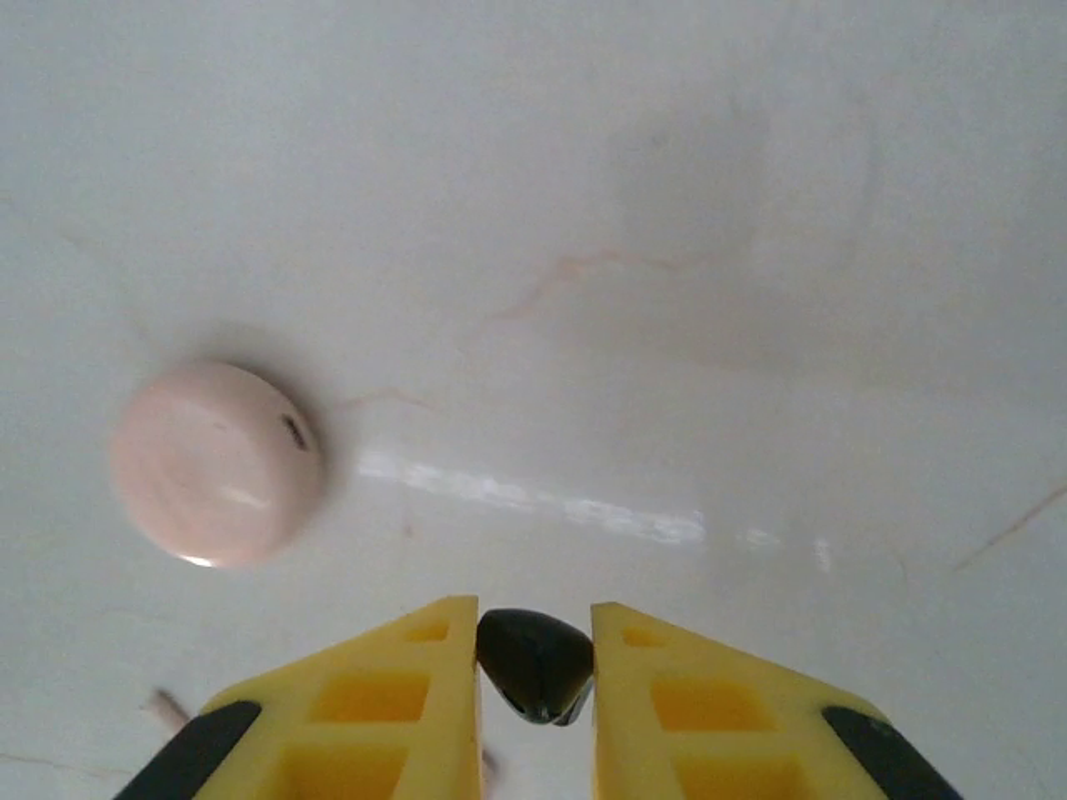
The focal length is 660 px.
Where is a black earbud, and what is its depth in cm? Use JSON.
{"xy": [537, 659], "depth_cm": 8.3}
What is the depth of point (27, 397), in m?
0.172
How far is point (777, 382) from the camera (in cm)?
13.2
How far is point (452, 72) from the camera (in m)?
0.125
